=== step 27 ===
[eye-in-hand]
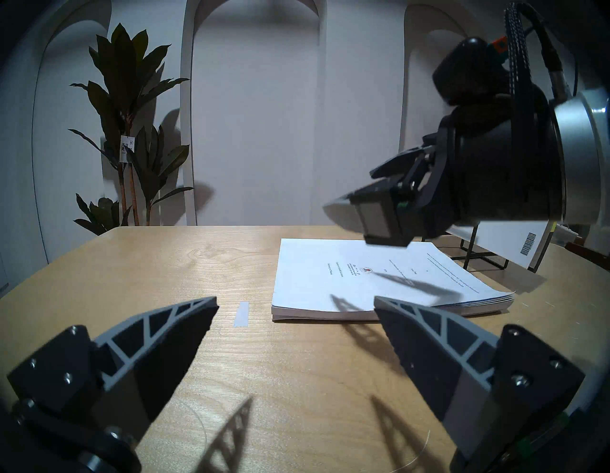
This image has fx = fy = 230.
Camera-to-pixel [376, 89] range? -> Looking through the camera, pixel [376, 89] is about 1.27 m away.
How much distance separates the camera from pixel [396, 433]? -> Pixel [396, 433] lies at roughly 0.13 m from the camera.
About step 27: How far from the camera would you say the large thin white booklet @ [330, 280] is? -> Measured from the camera, the large thin white booklet @ [330, 280] is 0.30 m away.
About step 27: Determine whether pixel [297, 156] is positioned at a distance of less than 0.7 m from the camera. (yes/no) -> no
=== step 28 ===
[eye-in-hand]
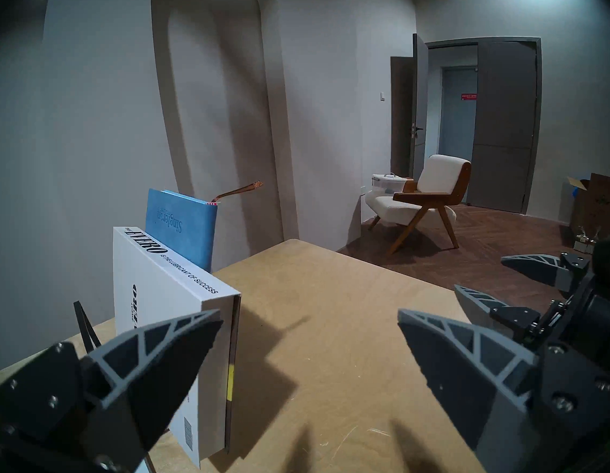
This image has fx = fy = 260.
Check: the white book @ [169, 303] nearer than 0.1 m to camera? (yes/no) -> no
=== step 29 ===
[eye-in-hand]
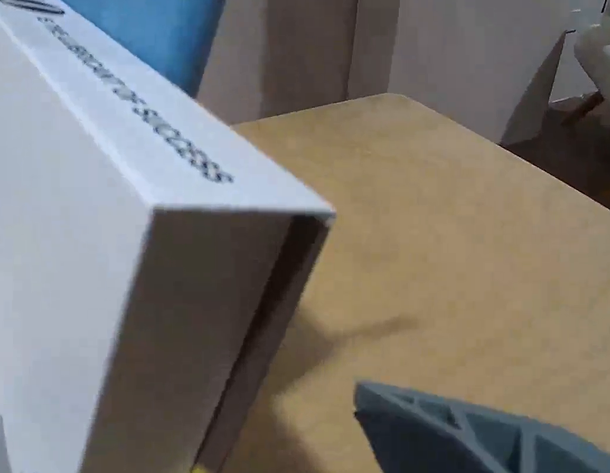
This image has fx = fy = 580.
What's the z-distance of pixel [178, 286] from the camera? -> In this image, the depth of pixel [178, 286] is roughly 0.08 m.
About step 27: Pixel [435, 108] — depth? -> Seen from the camera, pixel [435, 108] lies at a depth of 1.54 m.
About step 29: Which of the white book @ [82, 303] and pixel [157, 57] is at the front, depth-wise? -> Comparing the white book @ [82, 303] and pixel [157, 57], the smaller distance from the camera belongs to the white book @ [82, 303].
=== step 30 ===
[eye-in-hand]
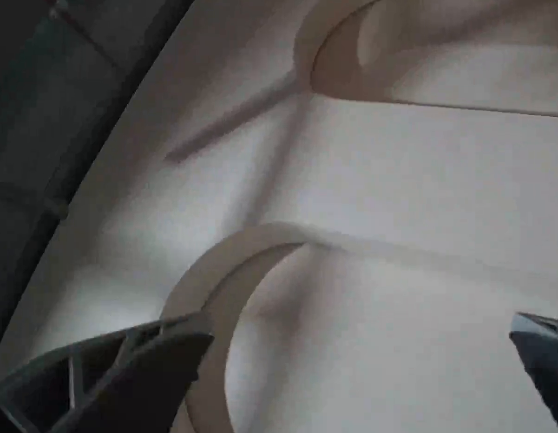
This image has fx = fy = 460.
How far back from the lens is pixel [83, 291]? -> Pixel [83, 291] has a depth from the camera of 1.81 m.
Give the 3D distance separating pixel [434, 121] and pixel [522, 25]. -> Pixel [434, 121] and pixel [522, 25] are 0.68 m apart.
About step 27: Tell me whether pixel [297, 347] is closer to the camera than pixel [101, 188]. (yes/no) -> yes
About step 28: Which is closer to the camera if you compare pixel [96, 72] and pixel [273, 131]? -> In the comparison between pixel [96, 72] and pixel [273, 131], the closer to the camera is pixel [96, 72].
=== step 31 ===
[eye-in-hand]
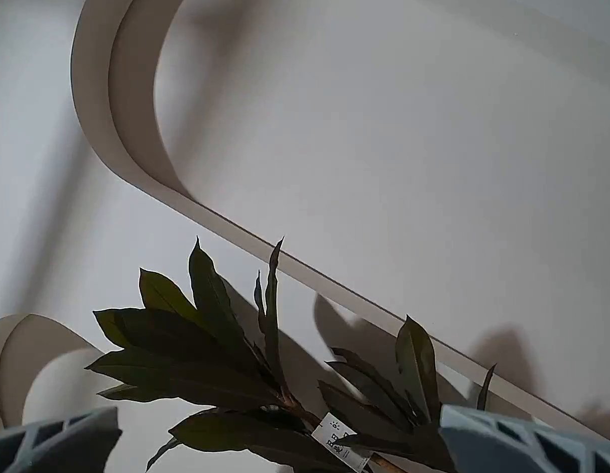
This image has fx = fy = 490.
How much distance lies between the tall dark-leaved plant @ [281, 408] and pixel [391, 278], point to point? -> The tall dark-leaved plant @ [281, 408] and pixel [391, 278] sit about 0.49 m from each other.
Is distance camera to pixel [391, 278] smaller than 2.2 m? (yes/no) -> yes
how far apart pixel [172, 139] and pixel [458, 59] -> As the crow flies, pixel [172, 139] to pixel [458, 59] is 0.85 m.
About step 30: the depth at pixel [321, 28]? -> The camera's distance to pixel [321, 28] comes out to 2.00 m.
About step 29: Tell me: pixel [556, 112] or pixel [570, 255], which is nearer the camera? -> Between pixel [556, 112] and pixel [570, 255], the one closer to the camera is pixel [570, 255].
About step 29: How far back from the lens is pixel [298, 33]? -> From the lens, pixel [298, 33] is about 1.74 m away.
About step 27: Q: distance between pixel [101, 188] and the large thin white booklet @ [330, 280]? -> Going straight from pixel [101, 188] to the large thin white booklet @ [330, 280] covers 1.73 m.
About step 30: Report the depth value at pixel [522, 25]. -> Measured from the camera, pixel [522, 25] is 1.59 m away.
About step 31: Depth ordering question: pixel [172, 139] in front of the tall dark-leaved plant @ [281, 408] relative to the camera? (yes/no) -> no
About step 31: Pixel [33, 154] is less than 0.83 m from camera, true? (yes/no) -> no
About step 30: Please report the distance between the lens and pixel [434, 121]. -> Relative to the camera, pixel [434, 121] sits at a depth of 1.39 m.
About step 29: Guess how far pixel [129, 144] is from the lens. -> The range from the camera to pixel [129, 144] is 0.08 m.
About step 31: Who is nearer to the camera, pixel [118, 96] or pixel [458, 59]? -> Between pixel [458, 59] and pixel [118, 96], the nearer to the camera turns out to be pixel [458, 59].
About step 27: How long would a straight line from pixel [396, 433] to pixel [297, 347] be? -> A string stretched from pixel [396, 433] to pixel [297, 347] would measure 0.10 m.
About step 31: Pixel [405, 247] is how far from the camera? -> In camera coordinates, pixel [405, 247] has a depth of 1.33 m.
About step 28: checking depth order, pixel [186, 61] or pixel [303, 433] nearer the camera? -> Of the two, pixel [186, 61] and pixel [303, 433], the one nearest the camera is pixel [303, 433].
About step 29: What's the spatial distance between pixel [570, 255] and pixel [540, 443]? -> From pixel [570, 255] to pixel [540, 443] it is 0.36 m.
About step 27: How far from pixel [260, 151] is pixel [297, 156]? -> Taking depth into account, pixel [297, 156] and pixel [260, 151] are 0.24 m apart.
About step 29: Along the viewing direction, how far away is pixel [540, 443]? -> Pixel [540, 443] has a depth from the camera of 0.09 m.
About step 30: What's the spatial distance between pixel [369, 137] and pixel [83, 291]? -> Measured in 3D, the distance from pixel [369, 137] to pixel [83, 291] is 1.22 m.
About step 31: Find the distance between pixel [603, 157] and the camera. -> Pixel [603, 157] sits 1.18 m from the camera.
